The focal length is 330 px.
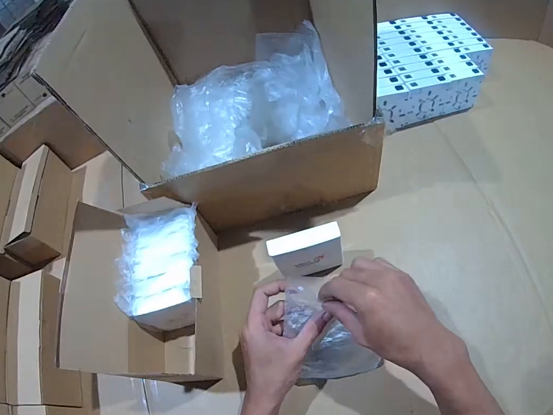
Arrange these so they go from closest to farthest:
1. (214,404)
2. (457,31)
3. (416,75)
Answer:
(214,404)
(416,75)
(457,31)

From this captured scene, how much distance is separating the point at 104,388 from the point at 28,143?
559mm

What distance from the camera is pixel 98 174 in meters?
0.609

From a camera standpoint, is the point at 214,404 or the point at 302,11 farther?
the point at 302,11

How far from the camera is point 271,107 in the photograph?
554mm

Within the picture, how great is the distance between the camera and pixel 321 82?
544 millimetres

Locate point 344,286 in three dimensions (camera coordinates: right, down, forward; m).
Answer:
(0.062, 0.070, 0.288)

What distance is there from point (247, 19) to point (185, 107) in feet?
0.644

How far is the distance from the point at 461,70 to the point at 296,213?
393mm

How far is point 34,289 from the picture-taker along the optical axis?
1.339 feet

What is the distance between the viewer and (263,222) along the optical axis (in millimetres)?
497

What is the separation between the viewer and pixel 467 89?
0.501 m

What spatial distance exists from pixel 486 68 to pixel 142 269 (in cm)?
74.1

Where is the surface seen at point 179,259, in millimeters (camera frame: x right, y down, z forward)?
(-117, 61, 385)

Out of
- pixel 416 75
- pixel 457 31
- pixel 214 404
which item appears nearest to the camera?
pixel 214 404

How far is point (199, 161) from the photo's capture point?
486mm

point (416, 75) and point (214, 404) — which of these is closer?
point (214, 404)

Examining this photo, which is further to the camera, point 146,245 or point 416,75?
point 416,75

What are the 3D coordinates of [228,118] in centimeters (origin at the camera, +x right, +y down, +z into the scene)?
(-7.8, -14.9, 53.5)

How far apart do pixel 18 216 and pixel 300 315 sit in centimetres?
54.6

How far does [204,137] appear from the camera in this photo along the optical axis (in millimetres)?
500

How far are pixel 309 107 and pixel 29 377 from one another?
63.6 centimetres

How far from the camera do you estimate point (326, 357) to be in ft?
1.123
